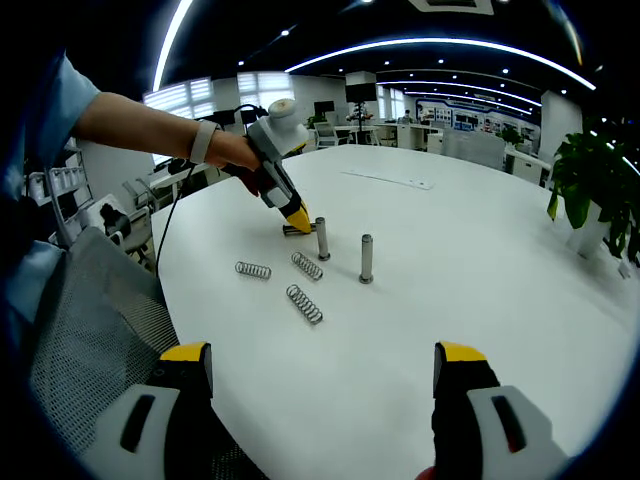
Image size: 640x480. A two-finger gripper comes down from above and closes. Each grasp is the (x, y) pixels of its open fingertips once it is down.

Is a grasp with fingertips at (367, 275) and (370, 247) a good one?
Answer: Yes

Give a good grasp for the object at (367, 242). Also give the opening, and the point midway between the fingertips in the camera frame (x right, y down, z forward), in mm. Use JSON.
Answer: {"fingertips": [[357, 246], [376, 276]], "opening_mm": 58, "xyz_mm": [47, 14, 233]}

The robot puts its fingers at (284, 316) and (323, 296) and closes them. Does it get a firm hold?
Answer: Yes

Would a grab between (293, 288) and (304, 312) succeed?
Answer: No

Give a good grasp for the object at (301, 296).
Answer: [[289, 313], [317, 297]]

